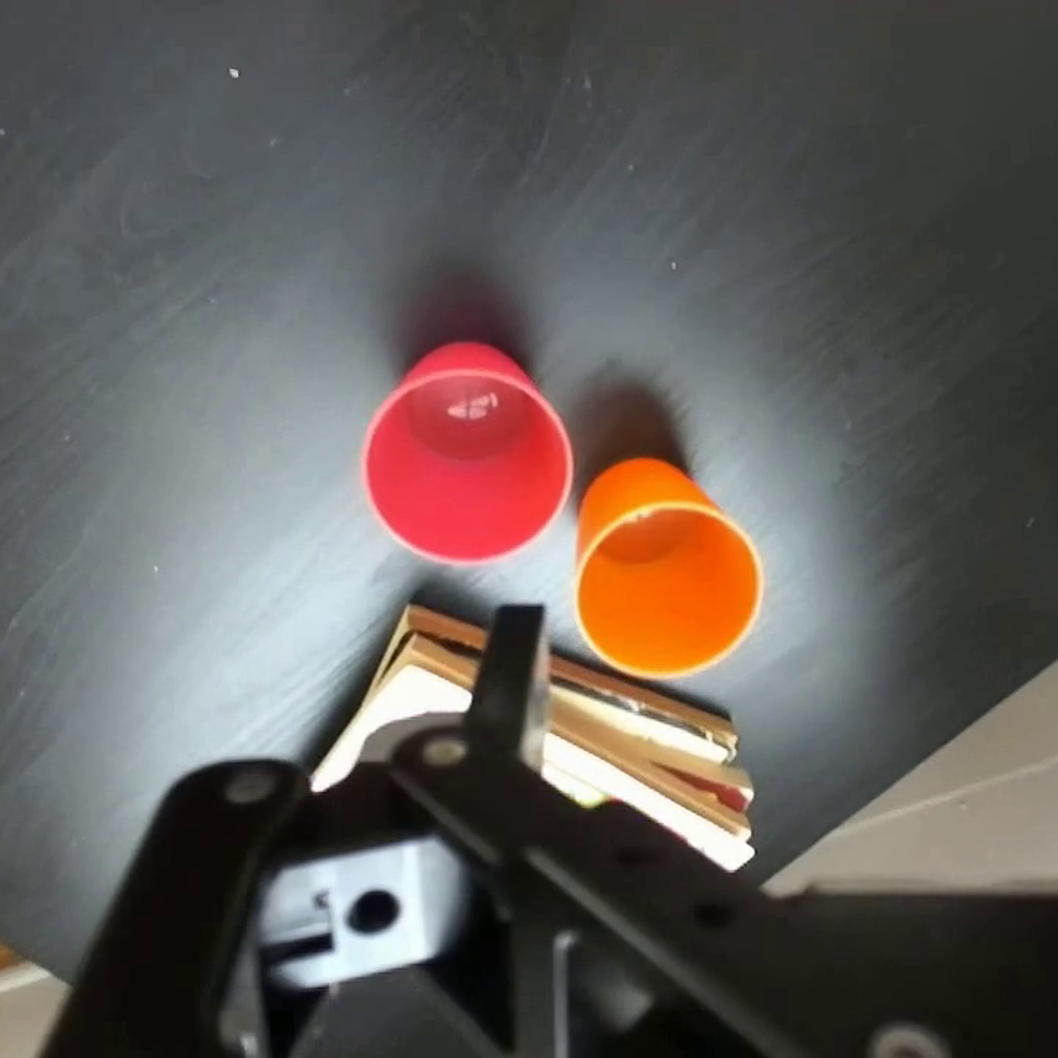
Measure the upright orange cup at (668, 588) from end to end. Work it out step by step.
Physical span ≈ 9.4 cm
Opposite edges: (668, 462), (668, 678)
Span in pixels = 678 − 462 = 216 px
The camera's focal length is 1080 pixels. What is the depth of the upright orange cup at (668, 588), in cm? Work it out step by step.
Depth = focal length × physical span ÷ span in pixels = 1080 × 9.4 ÷ 216 = 47.0 cm
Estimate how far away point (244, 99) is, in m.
0.42
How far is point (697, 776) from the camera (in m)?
0.53
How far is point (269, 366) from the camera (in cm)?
45.8
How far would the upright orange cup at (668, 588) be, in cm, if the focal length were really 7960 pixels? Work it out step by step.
Depth = focal length × physical span ÷ span in pixels = 7960 × 9.4 ÷ 216 = 346.4 cm
